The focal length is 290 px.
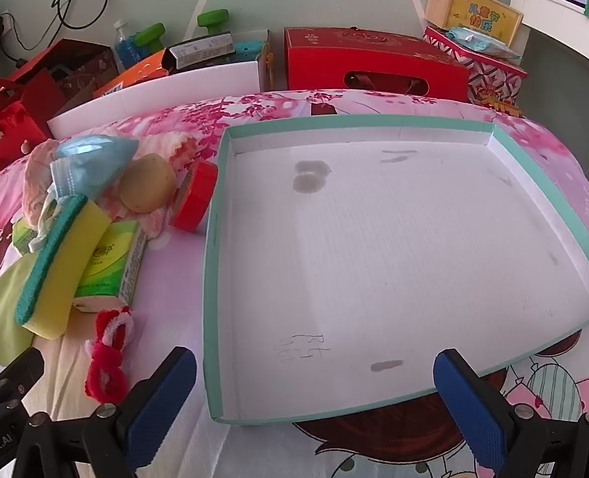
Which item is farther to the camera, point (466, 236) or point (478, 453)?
point (466, 236)

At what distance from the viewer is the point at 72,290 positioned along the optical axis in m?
0.136

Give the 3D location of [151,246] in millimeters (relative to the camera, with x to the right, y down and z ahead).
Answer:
(-105, 4, 191)

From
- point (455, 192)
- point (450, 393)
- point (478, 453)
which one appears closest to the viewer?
point (478, 453)

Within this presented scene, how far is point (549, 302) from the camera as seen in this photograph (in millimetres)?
141

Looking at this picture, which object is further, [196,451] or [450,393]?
[196,451]

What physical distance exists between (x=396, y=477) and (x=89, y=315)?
8.23 inches

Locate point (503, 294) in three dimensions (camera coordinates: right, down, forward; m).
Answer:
(0.137, 0.034, 0.150)

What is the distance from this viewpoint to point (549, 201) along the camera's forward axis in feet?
0.612

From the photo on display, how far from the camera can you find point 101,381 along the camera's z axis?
114mm

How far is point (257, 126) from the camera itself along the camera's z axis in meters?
0.239

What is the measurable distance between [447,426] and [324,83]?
0.455 meters

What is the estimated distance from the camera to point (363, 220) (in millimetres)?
194

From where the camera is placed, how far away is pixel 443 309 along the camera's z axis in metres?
0.149

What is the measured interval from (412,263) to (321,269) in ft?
0.192

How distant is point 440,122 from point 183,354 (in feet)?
0.956

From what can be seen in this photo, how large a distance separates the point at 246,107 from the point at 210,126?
0.171 feet

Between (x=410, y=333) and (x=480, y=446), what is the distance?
0.089 metres

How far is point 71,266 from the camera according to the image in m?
0.137

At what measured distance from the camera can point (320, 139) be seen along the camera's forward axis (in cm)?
25.3

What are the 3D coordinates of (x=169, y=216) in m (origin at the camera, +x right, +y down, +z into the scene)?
(-0.095, -0.019, 0.204)

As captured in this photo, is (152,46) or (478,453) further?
(152,46)

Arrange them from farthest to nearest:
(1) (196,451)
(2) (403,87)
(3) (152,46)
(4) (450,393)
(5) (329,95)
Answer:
(3) (152,46), (2) (403,87), (5) (329,95), (1) (196,451), (4) (450,393)
